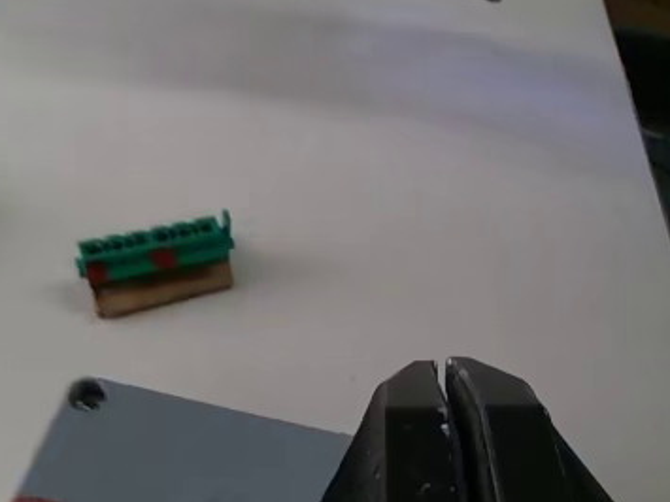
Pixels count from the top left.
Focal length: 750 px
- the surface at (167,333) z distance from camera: 0.234 metres
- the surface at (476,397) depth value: 0.077 metres
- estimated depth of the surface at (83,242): 0.232 metres
